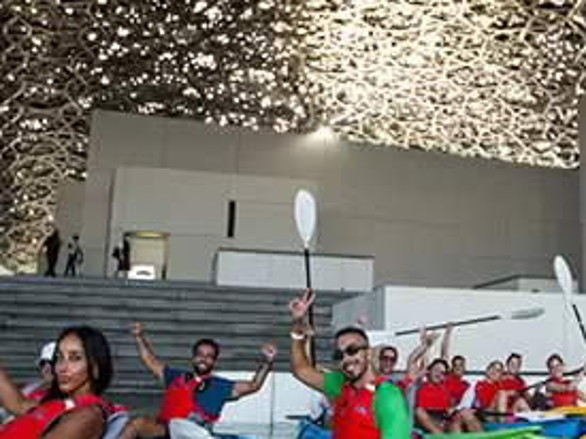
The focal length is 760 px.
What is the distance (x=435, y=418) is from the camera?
334 inches

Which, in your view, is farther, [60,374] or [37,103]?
[37,103]

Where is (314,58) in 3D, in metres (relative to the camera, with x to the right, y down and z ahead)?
(0.64, -4.58, 21.64)

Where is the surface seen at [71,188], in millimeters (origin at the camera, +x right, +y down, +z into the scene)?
(-9529, -1337, 33462)

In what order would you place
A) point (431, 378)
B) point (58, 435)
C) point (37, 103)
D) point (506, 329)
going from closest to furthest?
point (58, 435)
point (431, 378)
point (506, 329)
point (37, 103)

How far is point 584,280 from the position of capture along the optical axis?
22233 millimetres

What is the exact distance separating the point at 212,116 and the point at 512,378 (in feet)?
59.1

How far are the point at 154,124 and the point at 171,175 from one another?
2344 millimetres

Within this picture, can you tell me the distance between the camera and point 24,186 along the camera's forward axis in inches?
1390

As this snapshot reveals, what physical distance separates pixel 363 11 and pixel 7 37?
31.2ft

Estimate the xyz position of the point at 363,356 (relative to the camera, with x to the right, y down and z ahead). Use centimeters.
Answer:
(42, 81, 443)

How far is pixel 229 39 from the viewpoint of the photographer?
20643 mm

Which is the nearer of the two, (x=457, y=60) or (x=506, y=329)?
(x=506, y=329)

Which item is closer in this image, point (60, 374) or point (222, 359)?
point (60, 374)

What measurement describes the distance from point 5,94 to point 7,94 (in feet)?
0.21

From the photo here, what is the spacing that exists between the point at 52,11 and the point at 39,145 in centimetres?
1113

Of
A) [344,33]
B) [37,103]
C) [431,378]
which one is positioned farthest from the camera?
[37,103]

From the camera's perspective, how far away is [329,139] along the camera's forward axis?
26.4 meters

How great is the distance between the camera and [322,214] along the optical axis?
26060 mm

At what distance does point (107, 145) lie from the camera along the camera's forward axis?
977 inches

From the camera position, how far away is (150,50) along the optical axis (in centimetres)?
2117

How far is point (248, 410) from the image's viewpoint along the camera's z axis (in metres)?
10.6

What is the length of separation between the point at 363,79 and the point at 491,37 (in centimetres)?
432
